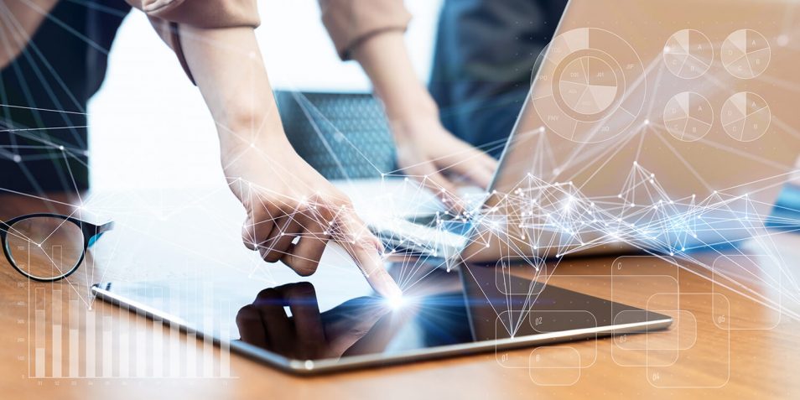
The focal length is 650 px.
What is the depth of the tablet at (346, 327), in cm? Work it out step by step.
Endpoints: (93, 287), (672, 320)
True size: about 37.3 cm
Size in pixels = sqrt((672 - 93)^2 + (320 - 287)^2) = 580 px
Distance from the camera = focal length * true size / size in pixels = 650 * 37.3 / 580 = 41.8 cm
